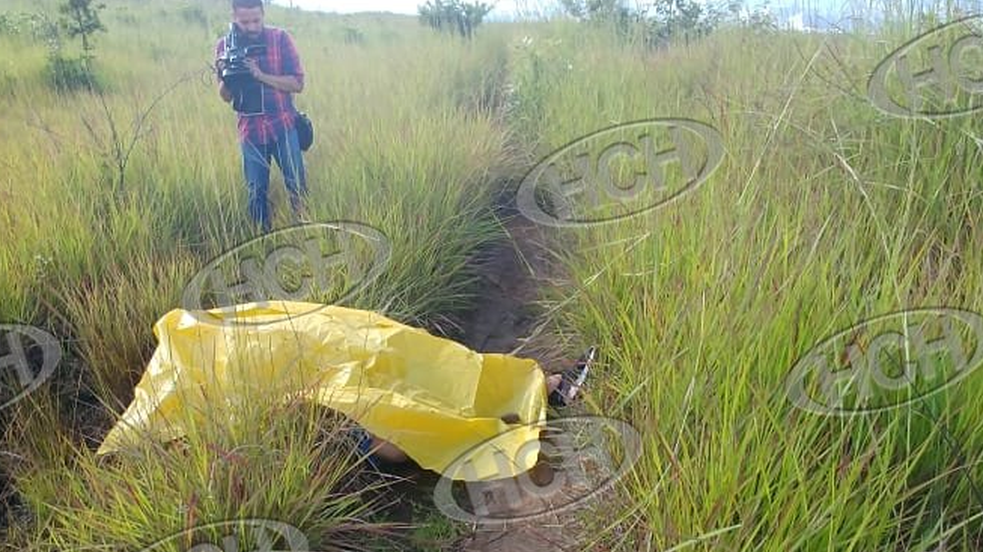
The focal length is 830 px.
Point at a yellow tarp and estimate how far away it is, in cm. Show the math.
Pixel: (345, 382)
Edge pixels: (154, 357), (542, 411)
Size in the image = sqrt((542 - 154)**2 + (411 - 357)**2) = 392 px
Physical size ~ 164.3 cm
Depth = focal length * physical size / size in the image = 830 * 164.3 / 392 = 347.9 cm
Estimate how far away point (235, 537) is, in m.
2.803
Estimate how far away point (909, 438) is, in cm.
246.2
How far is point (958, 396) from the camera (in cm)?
247.6
